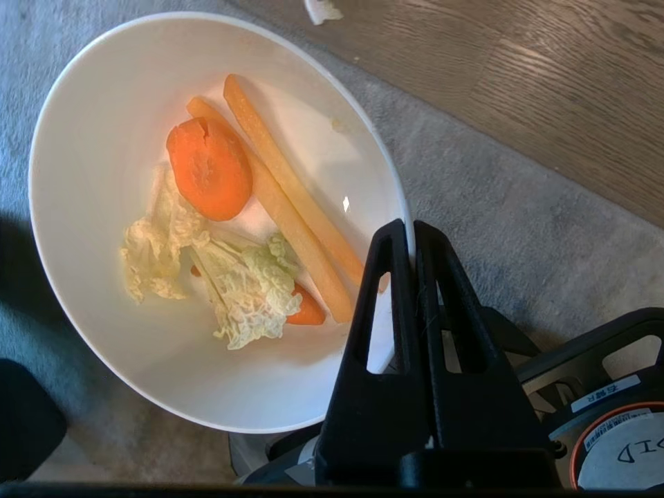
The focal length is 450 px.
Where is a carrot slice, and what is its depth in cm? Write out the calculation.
Pixel: (207, 158)
Edges: (192, 119), (228, 218)
Span in pixels = sqrt((228 - 192)^2 + (218 - 119)^2) = 105 px
Actual span: about 3.4 cm
Depth = focal length * actual span / span in pixels = 450 * 3.4 / 105 = 14.6 cm
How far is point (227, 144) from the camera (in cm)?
14.6
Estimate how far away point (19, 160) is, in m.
0.889
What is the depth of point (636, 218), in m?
0.709
